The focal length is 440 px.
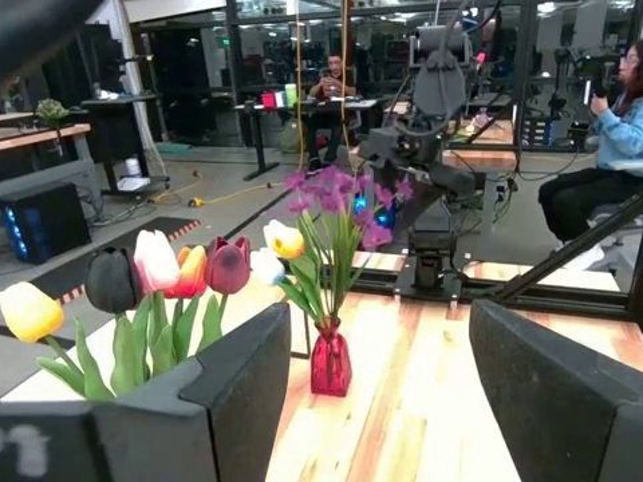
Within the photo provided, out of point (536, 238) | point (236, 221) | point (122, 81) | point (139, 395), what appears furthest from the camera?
point (122, 81)

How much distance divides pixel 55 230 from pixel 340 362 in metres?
3.160

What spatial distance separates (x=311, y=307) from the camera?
574 millimetres

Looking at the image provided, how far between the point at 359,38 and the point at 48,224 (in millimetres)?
3343

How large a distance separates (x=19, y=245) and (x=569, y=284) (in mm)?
3350

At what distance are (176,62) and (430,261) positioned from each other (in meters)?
5.258

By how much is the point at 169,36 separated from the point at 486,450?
18.553 ft

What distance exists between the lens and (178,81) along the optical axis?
5291 mm

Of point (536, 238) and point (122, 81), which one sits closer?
point (536, 238)

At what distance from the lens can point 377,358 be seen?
2.277ft

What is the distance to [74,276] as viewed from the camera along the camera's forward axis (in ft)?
9.460

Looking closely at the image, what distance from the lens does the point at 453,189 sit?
1.877ft

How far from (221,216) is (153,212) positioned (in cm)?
68.5

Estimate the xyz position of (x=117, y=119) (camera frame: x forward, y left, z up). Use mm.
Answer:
(3980, 1826, 1086)

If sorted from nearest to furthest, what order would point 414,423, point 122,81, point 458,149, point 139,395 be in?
point 139,395
point 414,423
point 458,149
point 122,81

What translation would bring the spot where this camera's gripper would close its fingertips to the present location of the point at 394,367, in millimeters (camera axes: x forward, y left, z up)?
(561, -98, -177)

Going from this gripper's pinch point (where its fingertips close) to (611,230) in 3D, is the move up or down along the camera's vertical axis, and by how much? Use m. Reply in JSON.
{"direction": "up", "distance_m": 0.037}

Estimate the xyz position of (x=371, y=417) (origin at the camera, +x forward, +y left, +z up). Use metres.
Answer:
(0.581, -0.068, -0.238)

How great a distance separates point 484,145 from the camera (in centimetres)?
202.1

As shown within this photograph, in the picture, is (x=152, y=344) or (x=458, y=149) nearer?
(x=152, y=344)

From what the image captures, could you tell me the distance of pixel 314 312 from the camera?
58.1cm

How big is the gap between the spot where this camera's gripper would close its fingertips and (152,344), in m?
0.263

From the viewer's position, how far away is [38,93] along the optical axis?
3.604m

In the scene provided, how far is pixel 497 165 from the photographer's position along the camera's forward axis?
1.850 m

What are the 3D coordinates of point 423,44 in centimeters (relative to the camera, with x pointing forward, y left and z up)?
(57.5, -13.8, 26.3)

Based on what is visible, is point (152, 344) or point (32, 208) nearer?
point (152, 344)

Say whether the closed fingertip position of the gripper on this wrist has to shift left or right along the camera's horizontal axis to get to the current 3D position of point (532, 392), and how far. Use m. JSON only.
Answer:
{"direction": "right", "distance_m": 0.022}
